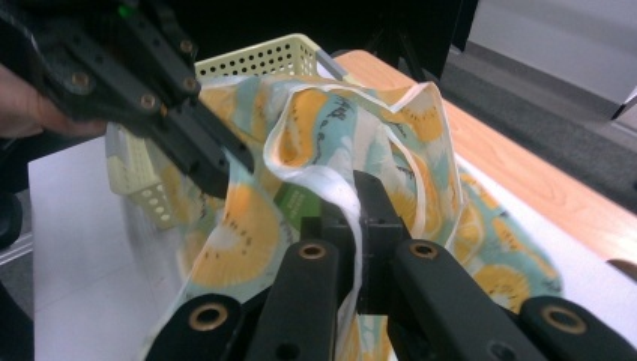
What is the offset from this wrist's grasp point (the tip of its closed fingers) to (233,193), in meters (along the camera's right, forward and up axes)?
(-0.039, 0.004, 0.002)

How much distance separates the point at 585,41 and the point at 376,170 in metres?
1.689

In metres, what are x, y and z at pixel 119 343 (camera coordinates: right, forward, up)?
(-0.185, 0.302, -0.153)

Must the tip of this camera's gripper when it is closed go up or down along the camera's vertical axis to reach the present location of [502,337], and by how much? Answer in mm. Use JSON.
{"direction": "down", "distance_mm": 17}

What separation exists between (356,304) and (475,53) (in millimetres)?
2000

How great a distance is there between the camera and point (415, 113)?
17.9 centimetres

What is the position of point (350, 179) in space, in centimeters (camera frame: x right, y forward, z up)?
(1.1, 10.8, 0.0)

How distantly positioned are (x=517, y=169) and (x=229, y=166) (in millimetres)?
431

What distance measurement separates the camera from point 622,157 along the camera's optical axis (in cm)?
125.7

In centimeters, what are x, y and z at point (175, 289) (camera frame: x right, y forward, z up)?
(-14.6, 33.2, -11.2)

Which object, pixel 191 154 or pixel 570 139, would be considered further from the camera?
pixel 570 139

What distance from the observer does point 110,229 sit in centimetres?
38.6

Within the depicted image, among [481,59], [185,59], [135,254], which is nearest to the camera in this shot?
[185,59]

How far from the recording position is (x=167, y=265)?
351 millimetres

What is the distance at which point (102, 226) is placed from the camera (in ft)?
1.281

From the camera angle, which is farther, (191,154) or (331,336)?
(191,154)

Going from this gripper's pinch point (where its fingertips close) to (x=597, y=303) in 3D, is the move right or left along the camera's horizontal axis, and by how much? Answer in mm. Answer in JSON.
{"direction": "right", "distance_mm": 246}

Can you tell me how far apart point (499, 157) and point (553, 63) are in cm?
140.6

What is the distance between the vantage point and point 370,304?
3.17 inches

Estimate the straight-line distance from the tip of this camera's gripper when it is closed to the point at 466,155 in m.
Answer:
0.396

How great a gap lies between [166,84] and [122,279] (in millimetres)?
285

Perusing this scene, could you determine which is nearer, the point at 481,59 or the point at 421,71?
the point at 421,71

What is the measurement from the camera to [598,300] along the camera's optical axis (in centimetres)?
29.8

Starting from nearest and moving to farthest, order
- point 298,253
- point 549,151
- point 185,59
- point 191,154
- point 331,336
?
point 331,336
point 298,253
point 191,154
point 185,59
point 549,151

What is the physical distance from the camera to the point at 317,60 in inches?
19.03

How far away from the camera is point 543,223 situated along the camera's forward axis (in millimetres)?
352

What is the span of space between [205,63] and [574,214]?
1.691 feet
